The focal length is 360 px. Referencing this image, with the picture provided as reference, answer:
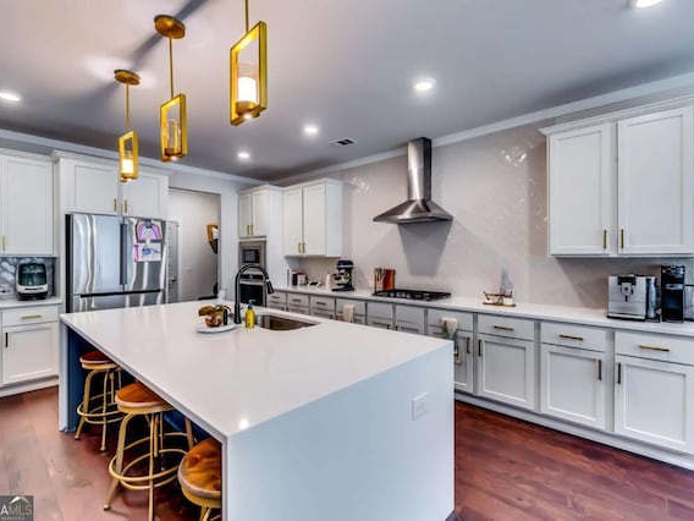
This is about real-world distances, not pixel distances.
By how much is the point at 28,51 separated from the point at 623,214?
4.10 m

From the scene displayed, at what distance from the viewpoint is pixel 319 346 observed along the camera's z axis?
5.86 ft

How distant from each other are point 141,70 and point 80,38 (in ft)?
1.28

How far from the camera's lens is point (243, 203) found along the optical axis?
5.57 m

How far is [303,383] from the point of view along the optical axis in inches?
50.1

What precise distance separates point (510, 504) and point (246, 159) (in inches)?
176

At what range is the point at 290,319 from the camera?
2678 millimetres

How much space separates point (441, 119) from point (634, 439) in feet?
9.53

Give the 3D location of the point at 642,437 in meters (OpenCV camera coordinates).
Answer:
(1.93, 1.15, 2.32)

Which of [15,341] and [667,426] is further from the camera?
[15,341]

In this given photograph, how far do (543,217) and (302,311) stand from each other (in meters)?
2.97

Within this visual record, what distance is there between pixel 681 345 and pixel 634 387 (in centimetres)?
38

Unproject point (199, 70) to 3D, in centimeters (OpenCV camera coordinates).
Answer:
(-102, -131, 247)

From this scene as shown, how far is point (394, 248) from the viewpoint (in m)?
4.42

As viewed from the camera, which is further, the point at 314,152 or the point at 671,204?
the point at 314,152

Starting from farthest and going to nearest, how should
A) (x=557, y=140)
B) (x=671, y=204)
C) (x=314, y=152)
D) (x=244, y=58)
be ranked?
(x=314, y=152)
(x=557, y=140)
(x=671, y=204)
(x=244, y=58)

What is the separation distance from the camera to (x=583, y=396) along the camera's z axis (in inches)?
101

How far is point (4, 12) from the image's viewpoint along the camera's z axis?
6.14 ft

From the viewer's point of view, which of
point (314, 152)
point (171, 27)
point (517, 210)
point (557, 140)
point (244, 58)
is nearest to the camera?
point (244, 58)

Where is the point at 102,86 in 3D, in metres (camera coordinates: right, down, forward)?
(-1.83, -1.30, 2.67)

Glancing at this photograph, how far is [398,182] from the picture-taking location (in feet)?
14.3

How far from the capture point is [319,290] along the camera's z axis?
4.72m

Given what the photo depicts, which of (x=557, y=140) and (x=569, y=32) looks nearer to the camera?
(x=569, y=32)
